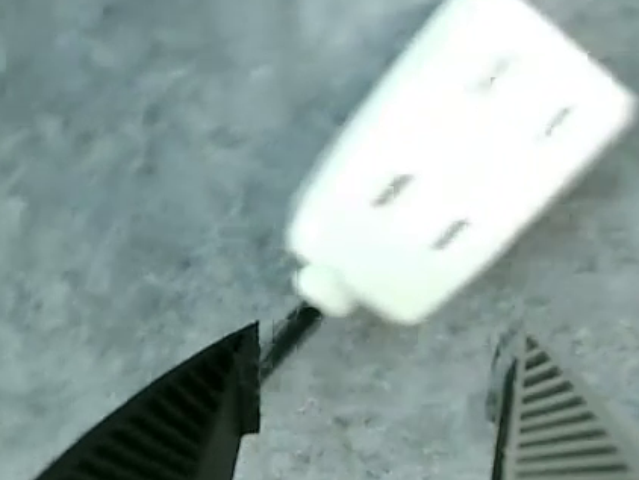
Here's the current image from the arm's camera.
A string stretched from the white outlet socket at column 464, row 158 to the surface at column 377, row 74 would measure 1 inch.
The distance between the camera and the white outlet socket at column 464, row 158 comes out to 4 inches.
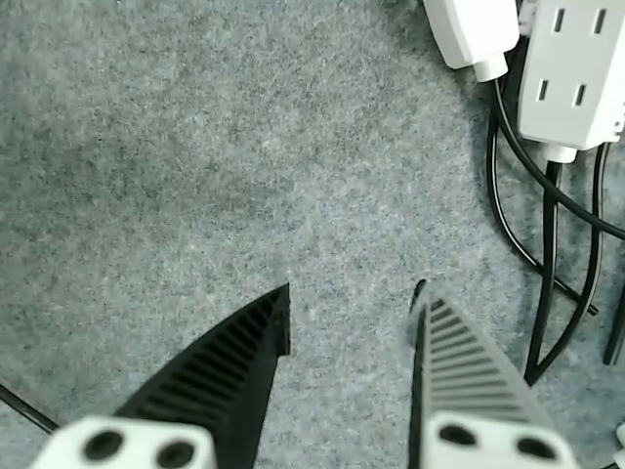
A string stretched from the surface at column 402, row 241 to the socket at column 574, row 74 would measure 3 inches.
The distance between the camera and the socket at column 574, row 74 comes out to 5 inches.
